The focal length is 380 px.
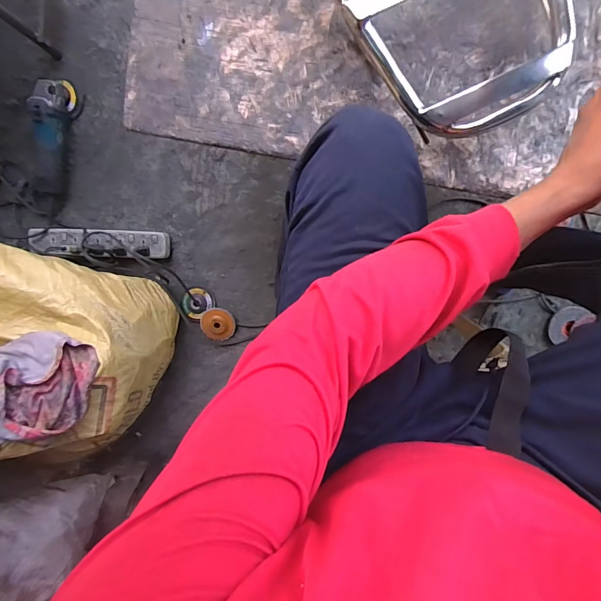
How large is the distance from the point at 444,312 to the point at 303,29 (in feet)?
1.276

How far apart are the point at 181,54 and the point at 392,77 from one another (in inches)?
10.42

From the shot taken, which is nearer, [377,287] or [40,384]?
[377,287]

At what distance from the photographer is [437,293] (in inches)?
12.18

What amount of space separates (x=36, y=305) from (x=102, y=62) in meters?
0.586

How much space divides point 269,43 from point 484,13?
257 mm

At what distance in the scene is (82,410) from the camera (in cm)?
73.3

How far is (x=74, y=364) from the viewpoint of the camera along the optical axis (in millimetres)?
736

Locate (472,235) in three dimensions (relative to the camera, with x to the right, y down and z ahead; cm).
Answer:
(13.3, -5.0, 29.6)

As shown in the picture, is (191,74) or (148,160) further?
(148,160)

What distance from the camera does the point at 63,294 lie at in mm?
784

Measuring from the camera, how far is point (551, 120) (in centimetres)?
46.6

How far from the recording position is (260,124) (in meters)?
0.490

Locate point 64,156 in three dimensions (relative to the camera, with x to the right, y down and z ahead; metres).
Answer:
(-0.571, -0.348, 0.930)

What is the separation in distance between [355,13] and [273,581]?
496mm

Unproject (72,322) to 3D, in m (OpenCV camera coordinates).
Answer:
(-0.464, 0.045, 0.780)

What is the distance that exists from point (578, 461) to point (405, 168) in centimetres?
34.4

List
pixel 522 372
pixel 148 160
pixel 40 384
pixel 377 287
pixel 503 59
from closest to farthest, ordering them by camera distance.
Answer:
pixel 377 287 → pixel 522 372 → pixel 503 59 → pixel 40 384 → pixel 148 160

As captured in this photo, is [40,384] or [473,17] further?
[40,384]

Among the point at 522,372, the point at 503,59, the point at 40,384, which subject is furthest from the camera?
the point at 40,384

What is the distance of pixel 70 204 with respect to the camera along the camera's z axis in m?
0.990

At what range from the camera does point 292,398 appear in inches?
9.96

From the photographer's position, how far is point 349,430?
1.140 feet
